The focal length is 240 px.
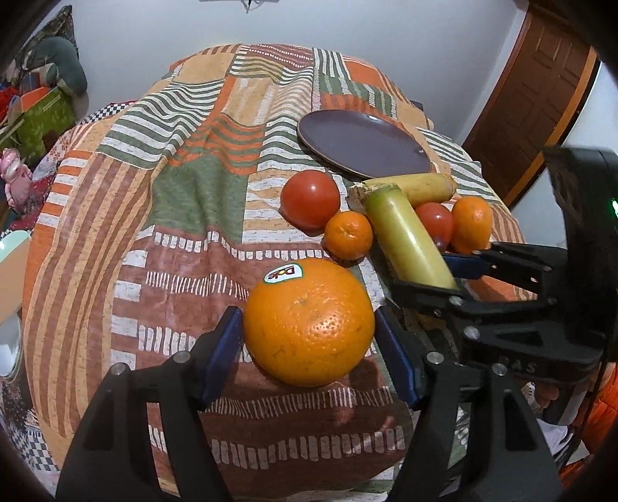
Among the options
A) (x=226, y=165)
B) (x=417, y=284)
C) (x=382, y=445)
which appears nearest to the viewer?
(x=382, y=445)

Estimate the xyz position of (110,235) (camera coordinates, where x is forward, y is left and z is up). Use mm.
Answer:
(158, 180, 12)

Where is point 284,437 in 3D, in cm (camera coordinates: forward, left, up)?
(9.8, 1.4, -10.2)

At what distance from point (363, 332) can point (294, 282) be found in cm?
3.8

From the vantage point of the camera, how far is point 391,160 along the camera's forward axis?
0.298 meters

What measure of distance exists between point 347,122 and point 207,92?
0.871ft

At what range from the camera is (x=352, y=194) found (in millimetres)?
218

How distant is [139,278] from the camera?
133mm

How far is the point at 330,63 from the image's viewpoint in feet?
1.692

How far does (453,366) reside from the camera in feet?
0.215

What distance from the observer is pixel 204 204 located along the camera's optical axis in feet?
0.556

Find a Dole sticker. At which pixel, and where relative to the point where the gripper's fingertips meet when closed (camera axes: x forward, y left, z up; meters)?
(283,273), offset (-0.018, 0.012, 0.023)

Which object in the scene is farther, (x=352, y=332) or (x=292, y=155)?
(x=292, y=155)

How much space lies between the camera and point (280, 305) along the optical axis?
9.8 centimetres

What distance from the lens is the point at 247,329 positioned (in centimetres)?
10.5

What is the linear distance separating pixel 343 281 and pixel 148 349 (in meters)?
0.130

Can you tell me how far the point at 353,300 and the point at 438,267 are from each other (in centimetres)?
8.1
